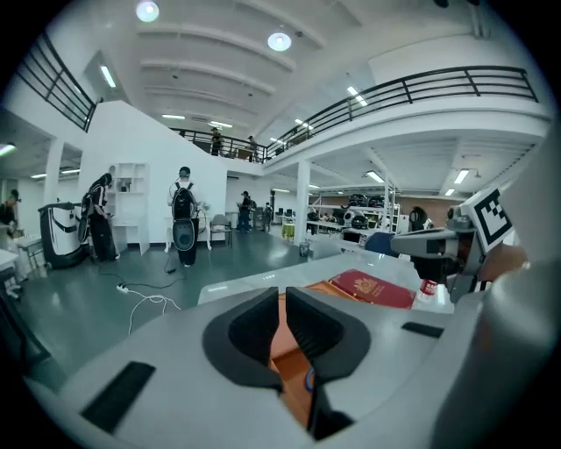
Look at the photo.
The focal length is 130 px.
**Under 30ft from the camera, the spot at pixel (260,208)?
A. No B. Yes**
B. Yes

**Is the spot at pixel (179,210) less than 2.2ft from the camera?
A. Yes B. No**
B. No

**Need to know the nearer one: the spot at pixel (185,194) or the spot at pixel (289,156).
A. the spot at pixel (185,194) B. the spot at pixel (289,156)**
A. the spot at pixel (185,194)

